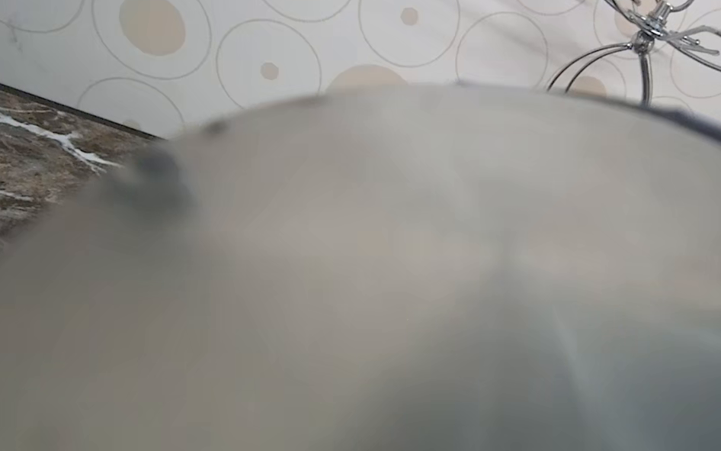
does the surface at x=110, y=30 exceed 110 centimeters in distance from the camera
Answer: no
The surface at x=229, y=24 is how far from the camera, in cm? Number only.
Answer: 53.3
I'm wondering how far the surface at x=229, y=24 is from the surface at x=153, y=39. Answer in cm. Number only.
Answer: 7.4
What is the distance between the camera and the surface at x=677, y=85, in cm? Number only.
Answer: 52.8
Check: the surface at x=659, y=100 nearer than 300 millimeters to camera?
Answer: no
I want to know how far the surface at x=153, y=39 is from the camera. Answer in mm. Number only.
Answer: 547
